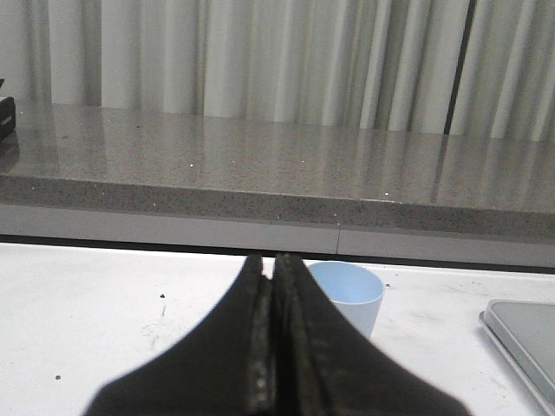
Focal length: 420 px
Could you check which is nearer to the camera, the cup at 349,295 or the spot at 150,371?
=> Of the cup at 349,295 and the spot at 150,371, the one in front from the camera's view is the spot at 150,371.
Say which is nearer to the lens: the spot at 140,308 or the spot at 150,216.
=> Between the spot at 140,308 and the spot at 150,216, the one closer to the camera is the spot at 140,308.
Along the viewing direction, how far away is the spot at 103,341?
=> The camera depth at the spot at 103,341 is 0.408 m.
camera to the spot at 246,107 distance pls
=> In this image, the depth of the spot at 246,107 is roughly 1.202 m.
